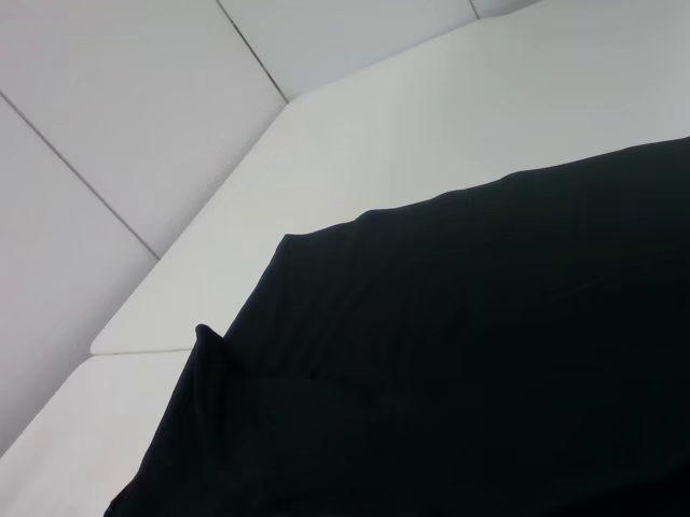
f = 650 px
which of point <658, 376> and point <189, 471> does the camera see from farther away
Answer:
point <189, 471>
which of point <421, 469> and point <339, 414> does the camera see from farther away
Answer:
point <339, 414>
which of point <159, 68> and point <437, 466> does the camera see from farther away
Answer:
point <159, 68>
